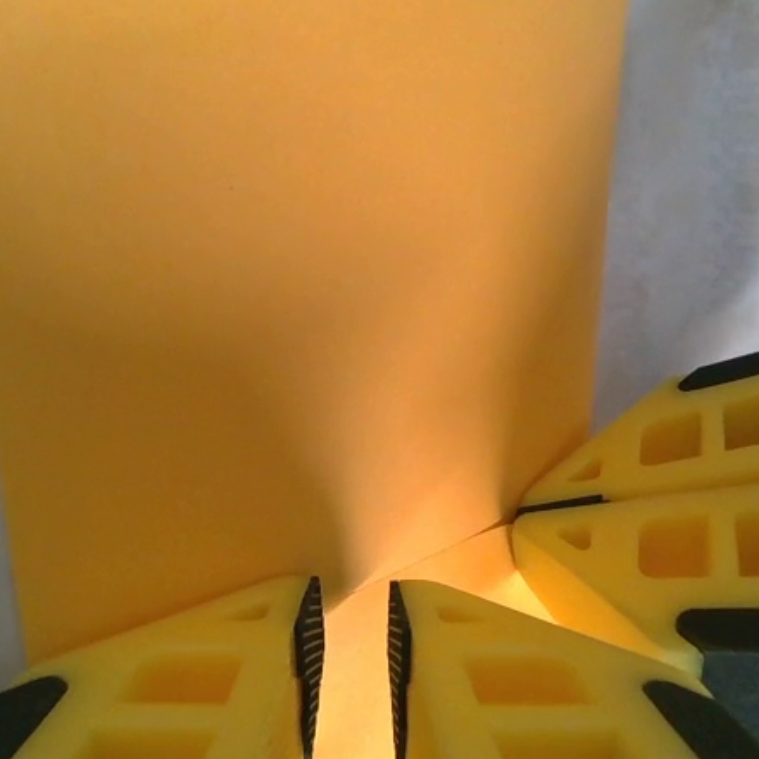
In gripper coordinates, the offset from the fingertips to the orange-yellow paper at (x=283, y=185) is 1 cm to the left, 6 cm up and 1 cm forward.
